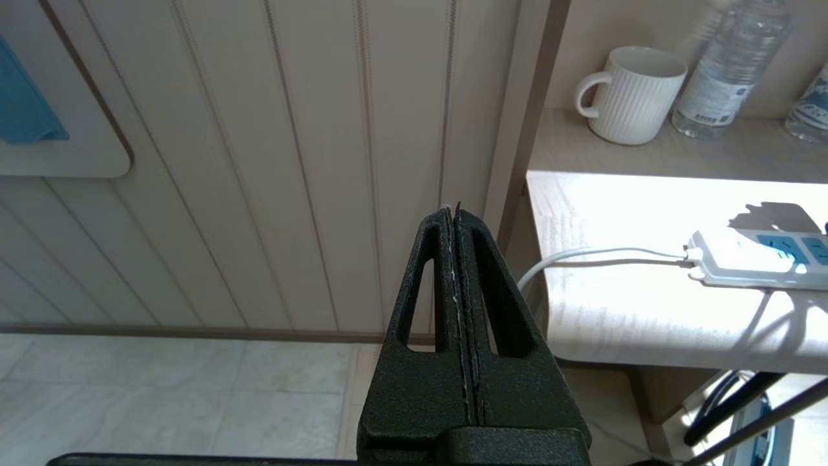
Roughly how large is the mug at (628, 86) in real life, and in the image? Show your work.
Actual size ≈ 13.3 cm
Opposite edges: (603, 138), (648, 48)
Size in pixels = √((648 − 603)² + (138 − 48)²) = 101 px
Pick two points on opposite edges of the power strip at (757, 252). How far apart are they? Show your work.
Actual size ≈ 6.0 cm
Opposite edges: (756, 287), (759, 230)
Size in pixels = √((759 − 756)² + (287 − 230)²) = 57 px
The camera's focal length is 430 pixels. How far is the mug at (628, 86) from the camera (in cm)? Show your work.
Distance = focal length × actual size ÷ size in pixels = 430 × 13.3 ÷ 101 = 56.6 cm
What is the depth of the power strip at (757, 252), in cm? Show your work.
Distance = focal length × actual size ÷ size in pixels = 430 × 6.0 ÷ 57 = 45.3 cm
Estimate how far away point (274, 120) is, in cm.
74.1
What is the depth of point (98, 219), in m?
0.934
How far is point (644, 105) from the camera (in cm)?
55.4
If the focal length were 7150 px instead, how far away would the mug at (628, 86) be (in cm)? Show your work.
Distance = focal length × actual size ÷ size in pixels = 7150 × 13.3 ÷ 101 = 941.5 cm
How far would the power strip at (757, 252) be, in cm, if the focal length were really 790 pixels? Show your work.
Distance = focal length × actual size ÷ size in pixels = 790 × 6.0 ÷ 57 = 83.2 cm
